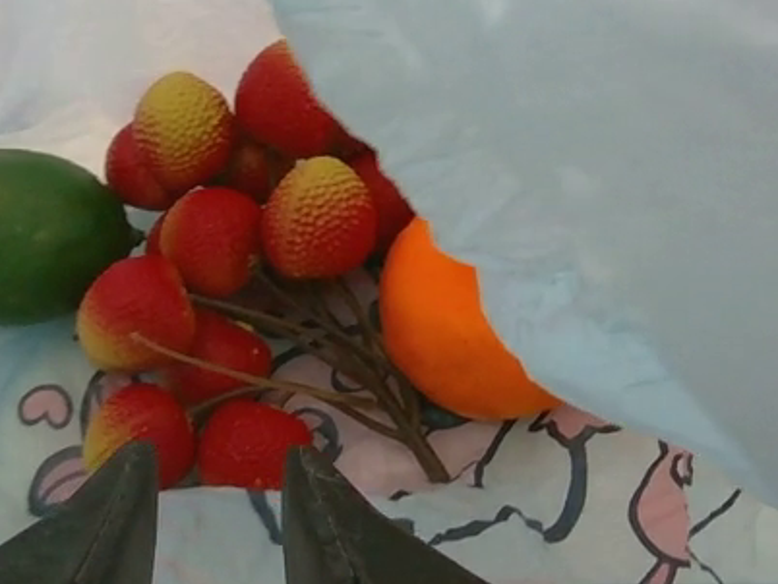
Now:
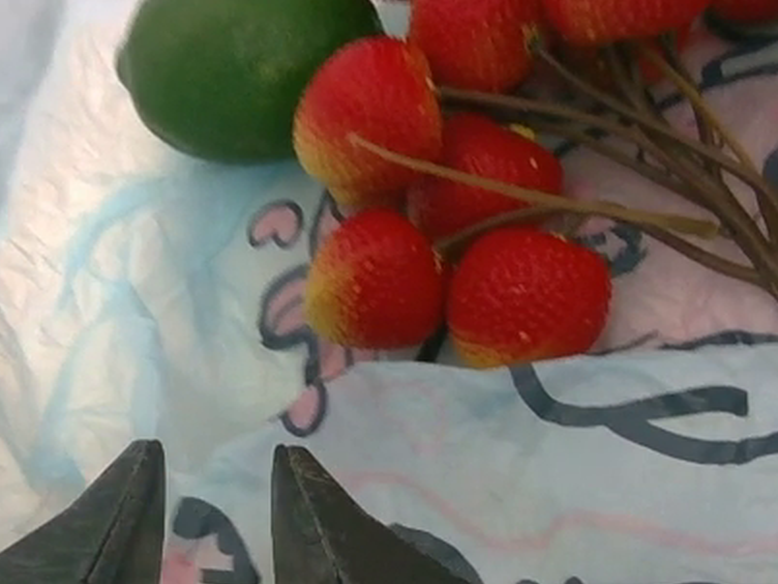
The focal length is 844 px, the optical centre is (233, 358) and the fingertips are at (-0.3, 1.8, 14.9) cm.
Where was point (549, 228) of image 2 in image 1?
[267, 400]
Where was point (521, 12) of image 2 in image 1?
[249, 245]
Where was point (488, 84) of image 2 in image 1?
[223, 292]
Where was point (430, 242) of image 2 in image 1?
[183, 409]
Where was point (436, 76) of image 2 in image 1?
[187, 284]
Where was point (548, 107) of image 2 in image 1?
[271, 317]
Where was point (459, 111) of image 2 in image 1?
[203, 311]
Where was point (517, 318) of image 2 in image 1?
[253, 468]
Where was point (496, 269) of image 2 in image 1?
[236, 432]
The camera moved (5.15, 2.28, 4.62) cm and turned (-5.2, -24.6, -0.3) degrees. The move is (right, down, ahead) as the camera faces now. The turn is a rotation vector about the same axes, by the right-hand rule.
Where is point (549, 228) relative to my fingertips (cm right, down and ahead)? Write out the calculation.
Match in image 1: (267, 400)
Lens distortion: small
Corrected for the turn = (267, 400) rotated by (5.2, 24.6, 0.3) degrees = (661, 324)
Parallax in x = 661 − 549 = 112 px
Pixels from centre = 661 − 233 = 428 px
Depth = (focal length × move right − pixels from centre × move ahead) ÷ parallax = (844 × 5.15 − 428 × 4.62) ÷ 112 = (4346.6 − 1977.36) ÷ 112 = 2369.24 ÷ 112 = 21.2 cm
Right of the camera = (x − centre x) × depth ÷ focal length = (549 − 233) × 21.2 ÷ 844 = 7.9 cm
Down from the camera = (y − centre y) × depth ÷ focal length = (228 − 358) × 21.2 ÷ 844 = -3.3 cm
From the fingertips = (right, down, depth) − fingertips = (7.9, -3.3, 21.2) − (-0.3, 1.8, 14.9) = (8.2, -5.1, 6.3) cm
Between the fingers? no
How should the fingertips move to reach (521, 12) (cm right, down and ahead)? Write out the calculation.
Match in image 1: (249, 245)
Lens distortion: small
Corrected for the turn = (249, 245) rotated by (5.2, 24.6, 0.3) degrees = (644, 149)
Parallax in y = 149 − 12 = 137 px
Pixels from centre = 149 − 358 = -209 px
Depth = (focal length × move down − pixels from centre × move ahead) ÷ parallax = (844 × 2.28 − (-209) × 4.62) ÷ 137 = (1924.32 − (-965.58)) ÷ 137 = 2889.9 ÷ 137 = 21.1 cm
Right of the camera ≈ 7.3 cm
Down from the camera ≈ -8.8 cm
From the fingertips = (right, down, depth) − fingertips = (7.3, -8.8, 21.1) − (-0.3, 1.8, 14.9) = (7.6, -10.6, 6.2) cm
Between the fingers? no
